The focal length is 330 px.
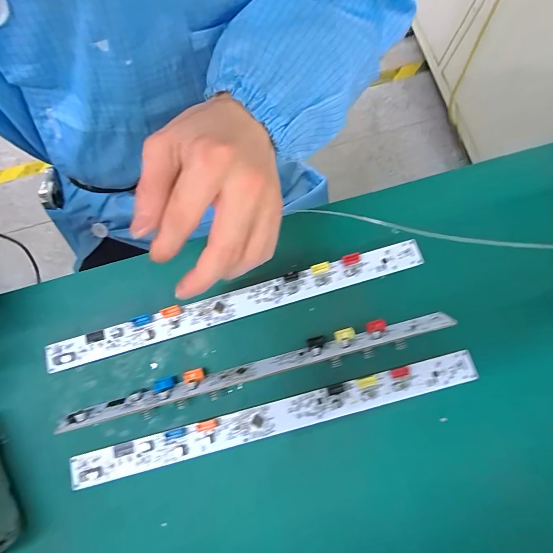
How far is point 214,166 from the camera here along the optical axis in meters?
0.179

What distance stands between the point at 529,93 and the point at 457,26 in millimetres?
319

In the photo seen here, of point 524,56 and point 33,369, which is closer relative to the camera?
point 33,369

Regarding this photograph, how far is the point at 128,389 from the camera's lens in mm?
251

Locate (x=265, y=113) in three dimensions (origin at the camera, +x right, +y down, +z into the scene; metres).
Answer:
(-0.007, -0.107, 0.220)

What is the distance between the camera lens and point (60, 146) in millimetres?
282

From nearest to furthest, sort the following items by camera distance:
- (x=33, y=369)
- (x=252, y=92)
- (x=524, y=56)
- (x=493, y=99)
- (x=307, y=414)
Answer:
(x=252, y=92) → (x=307, y=414) → (x=33, y=369) → (x=524, y=56) → (x=493, y=99)

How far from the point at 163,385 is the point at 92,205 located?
28.6 cm

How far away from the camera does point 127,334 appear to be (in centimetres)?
25.0

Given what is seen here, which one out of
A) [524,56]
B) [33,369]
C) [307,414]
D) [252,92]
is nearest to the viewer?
[252,92]

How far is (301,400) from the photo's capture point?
0.238 meters

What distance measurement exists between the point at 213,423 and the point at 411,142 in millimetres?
1145

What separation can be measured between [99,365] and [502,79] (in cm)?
103.8

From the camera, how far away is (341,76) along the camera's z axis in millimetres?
228

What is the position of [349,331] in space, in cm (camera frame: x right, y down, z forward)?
(5.6, 4.2, 25.3)

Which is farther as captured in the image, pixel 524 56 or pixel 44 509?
pixel 524 56

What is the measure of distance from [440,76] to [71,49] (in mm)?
1124

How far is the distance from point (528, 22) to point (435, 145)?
0.395 metres

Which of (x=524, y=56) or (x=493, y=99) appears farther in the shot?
(x=493, y=99)

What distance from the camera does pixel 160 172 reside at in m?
0.199

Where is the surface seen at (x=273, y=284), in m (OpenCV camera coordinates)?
(-0.002, 0.007, 0.256)

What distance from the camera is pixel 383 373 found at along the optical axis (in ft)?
0.786

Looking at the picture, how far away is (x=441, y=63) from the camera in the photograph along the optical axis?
39.28 inches
